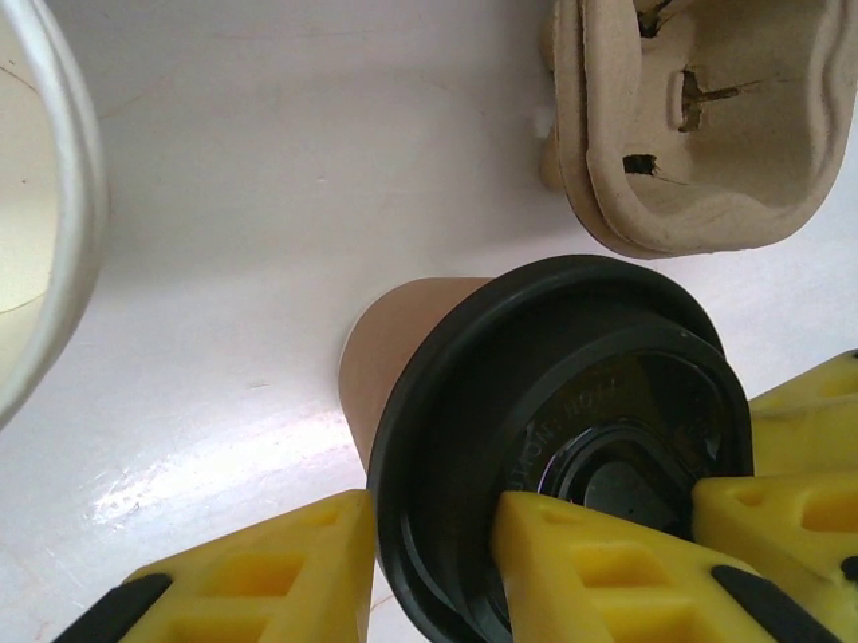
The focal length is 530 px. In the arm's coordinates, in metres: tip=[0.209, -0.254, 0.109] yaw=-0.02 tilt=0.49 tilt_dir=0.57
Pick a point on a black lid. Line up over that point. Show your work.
Black lid: pixel (563, 402)
Where the gripper would land: (438, 516)
Error right in the image ≈ 0.019 m
Error up in the image ≈ 0.021 m
Image right, in the arm's axes = (cos(yaw), sin(yaw)) = (cos(-0.02), sin(-0.02)) = (1.000, -0.020)
Image up, in the arm's axes = (-sin(yaw), cos(yaw)) = (0.020, 1.000)
Move = error right · image right + error up · image up = 0.019 · (1.000, -0.020) + 0.021 · (0.020, 1.000) = (0.019, 0.021) m
Target = tip + move = (0.209, -0.254) + (0.019, 0.021) = (0.228, -0.233) m
Length of the move = √(0.019² + 0.021²) = 0.028 m
Lined up to begin with (within 0.02 m)? 0.028 ≥ 0.02, so no
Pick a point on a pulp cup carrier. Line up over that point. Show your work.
Pulp cup carrier: pixel (697, 122)
Where the gripper would land: (438, 516)
Error right in the image ≈ 0.138 m
Error up in the image ≈ 0.087 m
Image right, in the arm's axes = (cos(yaw), sin(yaw)) = (cos(-0.02), sin(-0.02)) = (1.000, -0.020)
Image up, in the arm's axes = (-sin(yaw), cos(yaw)) = (0.020, 1.000)
Move = error right · image right + error up · image up = 0.138 · (1.000, -0.020) + 0.087 · (0.020, 1.000) = (0.140, 0.084) m
Target = tip + move = (0.209, -0.254) + (0.140, 0.084) = (0.349, -0.170) m
Length of the move = √(0.140² + 0.084²) = 0.163 m
Lined up to begin with (within 0.02 m)? 0.163 ≥ 0.02, so no
